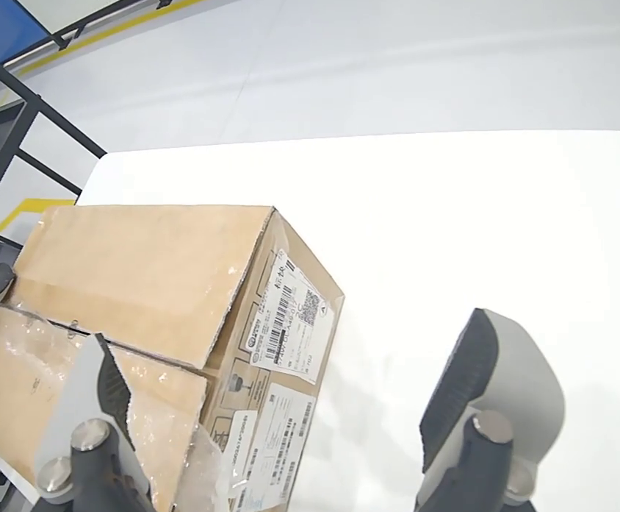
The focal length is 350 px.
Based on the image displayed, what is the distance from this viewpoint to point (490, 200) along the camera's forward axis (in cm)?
35.6

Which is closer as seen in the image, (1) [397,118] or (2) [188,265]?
(2) [188,265]

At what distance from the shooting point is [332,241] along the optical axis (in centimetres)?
40.9

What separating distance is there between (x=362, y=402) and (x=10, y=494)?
5.589 feet

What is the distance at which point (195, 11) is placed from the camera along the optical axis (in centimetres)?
223.2

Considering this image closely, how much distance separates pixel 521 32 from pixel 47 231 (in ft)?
4.83

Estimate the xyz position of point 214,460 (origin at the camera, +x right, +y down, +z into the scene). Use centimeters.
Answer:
(-6.0, 13.0, 21.0)

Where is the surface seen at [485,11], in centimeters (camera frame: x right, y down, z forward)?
(62.7, -86.9, 131.7)

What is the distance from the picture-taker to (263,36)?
180.0 centimetres

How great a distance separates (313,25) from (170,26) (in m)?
1.12

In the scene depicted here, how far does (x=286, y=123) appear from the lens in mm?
1438

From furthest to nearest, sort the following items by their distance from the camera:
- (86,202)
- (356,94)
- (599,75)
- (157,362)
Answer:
(356,94), (599,75), (86,202), (157,362)

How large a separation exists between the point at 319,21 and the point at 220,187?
1.50 m

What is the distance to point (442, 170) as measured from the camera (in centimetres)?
39.2

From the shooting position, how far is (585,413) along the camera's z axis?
25.5cm

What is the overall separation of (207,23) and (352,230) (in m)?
2.21

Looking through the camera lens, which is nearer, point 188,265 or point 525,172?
point 188,265

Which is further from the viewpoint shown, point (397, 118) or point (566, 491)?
point (397, 118)

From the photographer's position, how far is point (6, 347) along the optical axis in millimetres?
312

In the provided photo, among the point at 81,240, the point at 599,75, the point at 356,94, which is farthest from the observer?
the point at 356,94

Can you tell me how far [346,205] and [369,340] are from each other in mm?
161

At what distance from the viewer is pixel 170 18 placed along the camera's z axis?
7.660ft

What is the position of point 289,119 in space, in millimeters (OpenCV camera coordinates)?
(-78, -520, 1446)
